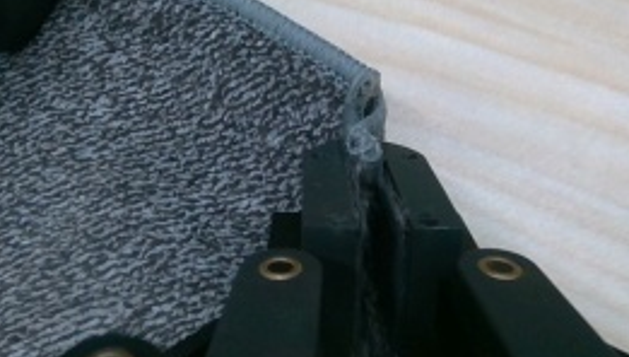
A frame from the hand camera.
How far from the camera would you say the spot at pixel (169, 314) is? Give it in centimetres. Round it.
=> Its depth is about 10 centimetres.
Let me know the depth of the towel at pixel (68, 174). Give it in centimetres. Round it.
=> Roughly 11 centimetres from the viewpoint.
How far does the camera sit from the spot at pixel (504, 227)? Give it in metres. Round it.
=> Its depth is about 0.12 metres.
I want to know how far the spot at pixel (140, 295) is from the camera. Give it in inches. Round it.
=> 4 inches, roughly.
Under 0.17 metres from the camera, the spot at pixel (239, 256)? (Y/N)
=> Y
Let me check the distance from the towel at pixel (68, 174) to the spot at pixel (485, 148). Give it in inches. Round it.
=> They're about 4 inches apart.
